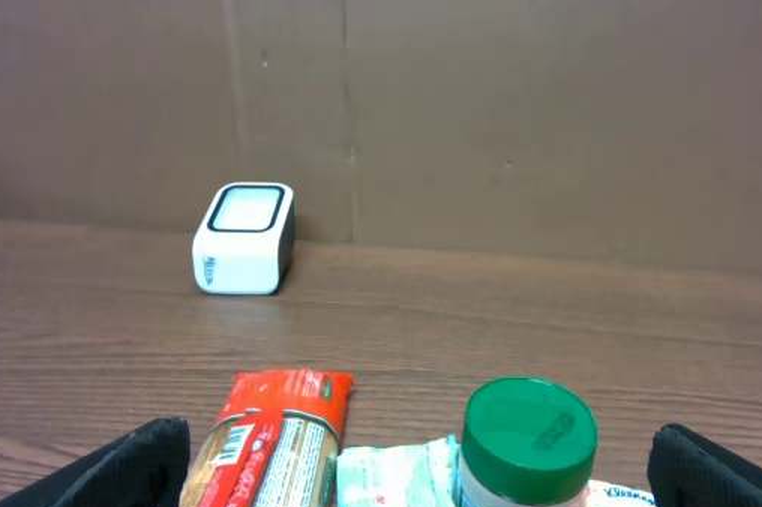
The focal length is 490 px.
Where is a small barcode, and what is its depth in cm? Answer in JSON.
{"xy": [228, 458], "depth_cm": 26.9}
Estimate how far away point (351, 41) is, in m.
0.55
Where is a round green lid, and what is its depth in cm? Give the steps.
Location: (531, 434)
Opposite edges: (464, 430), (594, 452)
Span in the image = √((594 - 464)² + (452 - 430)²) = 132 px
Actual span ≈ 6.1 cm
Distance from the camera = focal length × actual span / span in the image = 490 × 6.1 / 132 = 22.6 cm
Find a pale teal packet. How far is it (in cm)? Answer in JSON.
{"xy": [395, 480], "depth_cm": 27.7}
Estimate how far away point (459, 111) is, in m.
0.56
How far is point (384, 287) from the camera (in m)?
0.54
